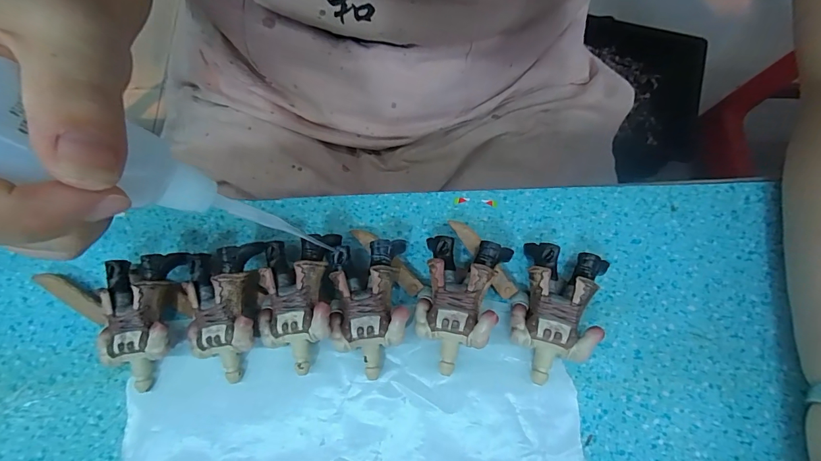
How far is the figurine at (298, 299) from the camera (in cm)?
18.8
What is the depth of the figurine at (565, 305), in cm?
18.2
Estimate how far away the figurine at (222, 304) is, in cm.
18.6
